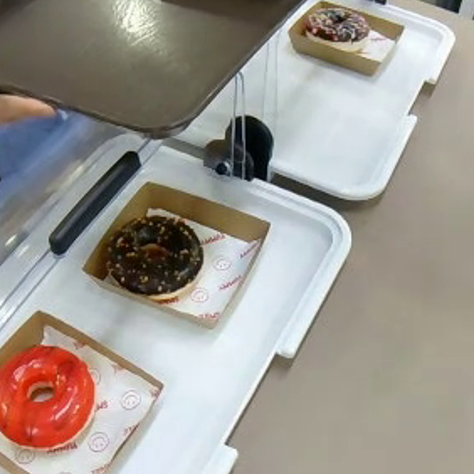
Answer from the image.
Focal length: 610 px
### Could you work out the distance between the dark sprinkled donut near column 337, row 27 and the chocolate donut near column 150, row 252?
~47.7 cm

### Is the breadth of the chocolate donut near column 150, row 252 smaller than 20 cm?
Yep

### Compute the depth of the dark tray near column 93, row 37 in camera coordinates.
~47.8 cm

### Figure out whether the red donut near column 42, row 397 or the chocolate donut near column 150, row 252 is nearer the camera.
The red donut

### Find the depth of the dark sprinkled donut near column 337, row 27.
~80.3 cm

